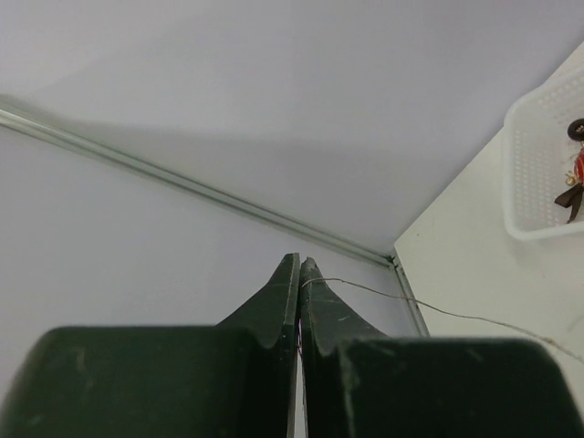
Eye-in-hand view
[request] Camera-to-spot at pixel column 307, row 120 range, in cm? Round it. Tell me briefly.
[reply] I'd say 72 centimetres.
[request] Find the distance between the spot at pixel column 385, row 75 and the camera. I need it in cm. Round it. Tell me briefly.
[reply] Around 68 centimetres.
[request] distance camera the spot at pixel column 361, row 159
I need it in cm. Round it. Tell me briefly.
[reply] Depth: 79 centimetres.
[request] i need the depth for the spot at pixel column 129, row 145
I need it in cm. Round it. Answer in a sentence.
[reply] The spot at pixel column 129, row 145 sits about 73 centimetres away.
[request] what is distance of the spot at pixel column 313, row 106 to the camera
I need it in cm. Round it. Tell me briefly.
[reply] 71 centimetres, roughly.
[request] From the camera, how far is the spot at pixel column 483, row 249, in cm? Round it. Tell me briefly.
[reply] 69 centimetres or so.
